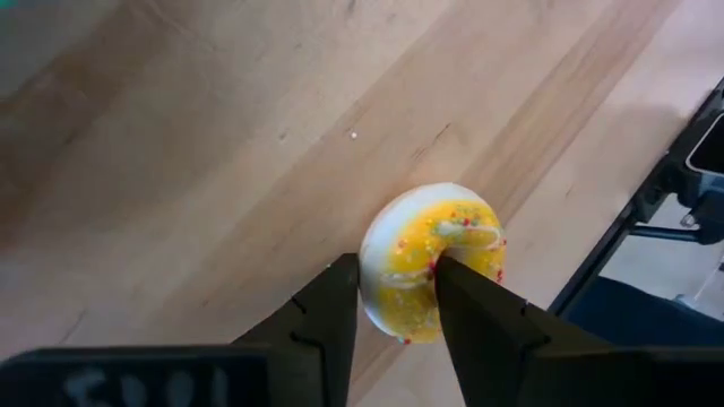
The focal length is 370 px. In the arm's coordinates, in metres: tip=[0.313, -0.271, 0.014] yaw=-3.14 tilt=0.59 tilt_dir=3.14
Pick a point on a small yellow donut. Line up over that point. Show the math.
Small yellow donut: at (437, 260)
Where the gripper would land: (399, 270)
Offset right in the picture ≈ 0.004 m
Offset up in the picture ≈ 0.006 m
Picture right, in the arm's axes = (cos(yaw), sin(yaw)) = (cos(-3.14), sin(-3.14)) = (-1.000, -0.002)
Picture up, in the arm's axes = (-sin(yaw), cos(yaw)) = (0.002, -1.000)
Move = offset right * picture right + offset up * picture up = 0.004 * (-1.000, -0.002) + 0.006 * (0.002, -1.000) = (-0.004, -0.006) m
Target = tip + move = (0.313, -0.271) + (-0.004, -0.006) = (0.309, -0.277) m
Length of the move = sqrt((-0.004)^2 + (-0.006)^2) = 0.007 m
Already lined up (within 0.02 m)? 0.007 < 0.02, so yes
